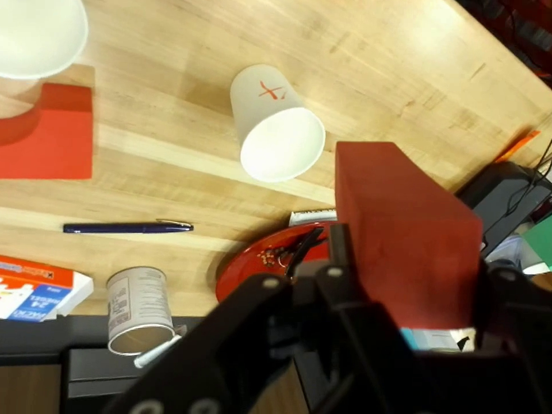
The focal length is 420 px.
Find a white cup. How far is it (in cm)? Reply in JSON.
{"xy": [281, 131], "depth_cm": 34.9}
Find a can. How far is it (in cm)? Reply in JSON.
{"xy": [140, 319], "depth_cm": 51.6}
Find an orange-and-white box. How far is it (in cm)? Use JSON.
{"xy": [7, 288], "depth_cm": 46.5}
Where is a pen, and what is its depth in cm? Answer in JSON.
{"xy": [161, 226], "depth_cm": 50.5}
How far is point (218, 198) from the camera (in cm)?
51.0
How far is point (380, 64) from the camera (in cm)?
44.3
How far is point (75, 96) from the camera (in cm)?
34.0
